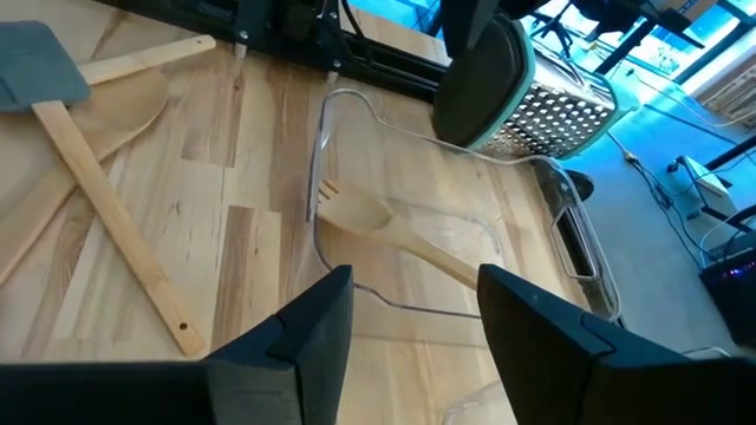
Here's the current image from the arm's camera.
(1) gap between jaw tips and the wooden fork seen at 384,222?
1) 23 cm
2) 36 cm
Solution: 1)
